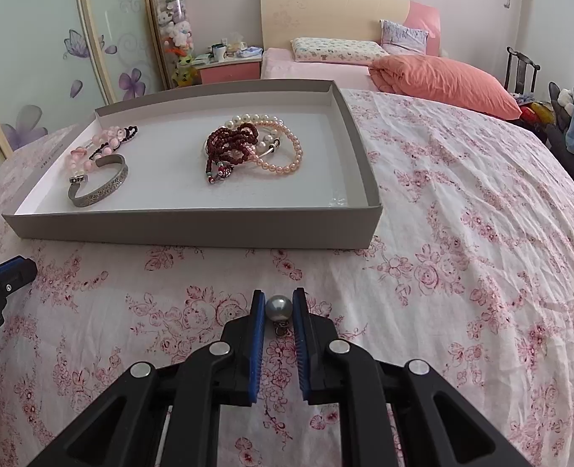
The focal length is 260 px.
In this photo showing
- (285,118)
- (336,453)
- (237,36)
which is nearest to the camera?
(336,453)

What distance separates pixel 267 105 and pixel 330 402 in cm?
28.4

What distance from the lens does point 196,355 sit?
0.238 feet

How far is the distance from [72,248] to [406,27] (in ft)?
7.618

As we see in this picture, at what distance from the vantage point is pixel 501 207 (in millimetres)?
172

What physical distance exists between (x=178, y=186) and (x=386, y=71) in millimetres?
1301

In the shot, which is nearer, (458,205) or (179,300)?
(179,300)

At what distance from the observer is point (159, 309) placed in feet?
0.413

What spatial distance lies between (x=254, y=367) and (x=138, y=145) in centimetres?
25.9

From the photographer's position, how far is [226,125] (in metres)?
0.231

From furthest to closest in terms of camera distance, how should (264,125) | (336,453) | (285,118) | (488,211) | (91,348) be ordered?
(285,118) > (264,125) > (488,211) > (91,348) > (336,453)

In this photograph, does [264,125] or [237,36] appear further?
[237,36]

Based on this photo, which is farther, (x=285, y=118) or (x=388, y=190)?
(x=285, y=118)

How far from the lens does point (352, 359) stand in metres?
0.072

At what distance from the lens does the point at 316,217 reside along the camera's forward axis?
126 mm

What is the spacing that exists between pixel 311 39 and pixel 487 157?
183.5 cm

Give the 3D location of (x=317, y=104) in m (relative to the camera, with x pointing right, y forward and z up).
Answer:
(0.036, 0.265, 0.145)

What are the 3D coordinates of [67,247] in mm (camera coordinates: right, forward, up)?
(-175, 152, -11)

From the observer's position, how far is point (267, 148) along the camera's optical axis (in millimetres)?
207

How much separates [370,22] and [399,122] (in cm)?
200.7

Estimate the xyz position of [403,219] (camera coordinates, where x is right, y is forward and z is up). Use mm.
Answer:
(80, 165, 9)

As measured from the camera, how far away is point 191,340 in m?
0.116

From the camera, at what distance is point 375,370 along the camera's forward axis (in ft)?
0.218
